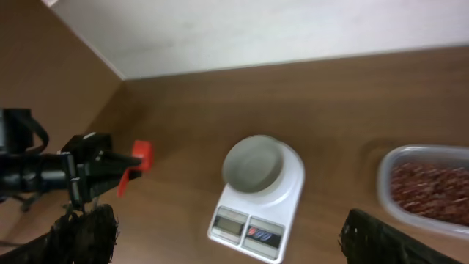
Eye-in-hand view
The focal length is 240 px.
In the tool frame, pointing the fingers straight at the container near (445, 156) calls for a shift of 11.8 inches right and 3.9 inches down.
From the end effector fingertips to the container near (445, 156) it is 15.2 inches.
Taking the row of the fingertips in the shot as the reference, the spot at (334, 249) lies below it.
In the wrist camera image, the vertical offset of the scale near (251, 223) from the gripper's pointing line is 10.5 inches down.
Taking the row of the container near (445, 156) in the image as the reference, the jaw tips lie below it.
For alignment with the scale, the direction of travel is right.
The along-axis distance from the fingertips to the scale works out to 10.2 inches.
